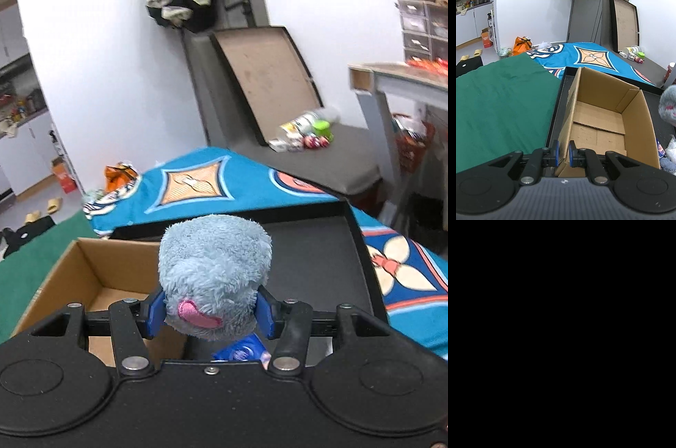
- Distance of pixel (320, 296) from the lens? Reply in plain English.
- Seen from the camera, pixel (320, 296) lies at a depth of 280 mm.
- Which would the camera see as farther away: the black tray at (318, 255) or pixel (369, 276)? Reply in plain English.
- Between the black tray at (318, 255) and pixel (369, 276), the object deeper in the scene is the black tray at (318, 255).
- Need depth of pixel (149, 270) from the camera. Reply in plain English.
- The camera sees pixel (149, 270) at a depth of 285 mm.
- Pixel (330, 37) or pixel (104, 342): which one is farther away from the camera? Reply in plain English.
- Of pixel (330, 37) and pixel (104, 342), the one farther from the camera is pixel (330, 37).
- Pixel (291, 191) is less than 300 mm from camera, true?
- No.
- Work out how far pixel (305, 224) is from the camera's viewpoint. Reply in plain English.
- Measured from the camera, pixel (305, 224) is 371 mm away.
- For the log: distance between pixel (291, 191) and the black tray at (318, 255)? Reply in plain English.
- The black tray at (318, 255) lies at a distance from pixel (291, 191) of about 158 mm.
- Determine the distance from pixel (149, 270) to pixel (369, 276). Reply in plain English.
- Pixel (369, 276) lies at a distance from pixel (149, 270) of about 260 mm.
